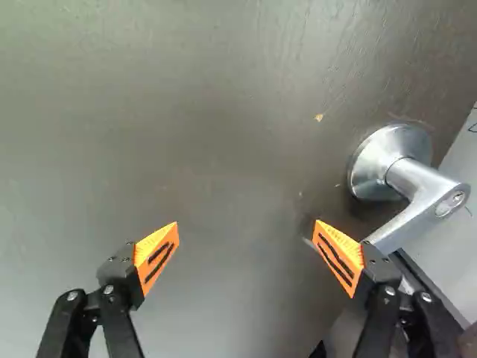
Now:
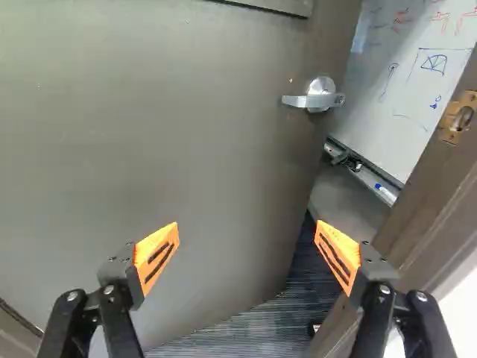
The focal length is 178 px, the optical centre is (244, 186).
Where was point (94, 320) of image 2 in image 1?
on the gripper
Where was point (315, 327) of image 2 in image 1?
out of view
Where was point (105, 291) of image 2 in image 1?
on the gripper
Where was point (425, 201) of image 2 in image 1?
out of view
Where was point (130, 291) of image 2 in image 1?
on the gripper
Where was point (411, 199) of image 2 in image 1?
out of view
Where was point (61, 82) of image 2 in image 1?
out of view
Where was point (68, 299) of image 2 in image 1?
on the gripper
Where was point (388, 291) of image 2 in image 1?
on the gripper
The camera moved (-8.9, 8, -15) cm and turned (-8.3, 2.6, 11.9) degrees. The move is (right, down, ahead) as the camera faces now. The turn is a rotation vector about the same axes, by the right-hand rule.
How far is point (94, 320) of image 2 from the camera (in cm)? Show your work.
Same point in image 1: it moves with the camera, so can't triangulate
Estimated depth ≈ 10.4 cm
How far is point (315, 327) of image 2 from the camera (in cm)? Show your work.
Same point in image 1: out of view, so can't triangulate
Estimated depth ≈ 85.6 cm
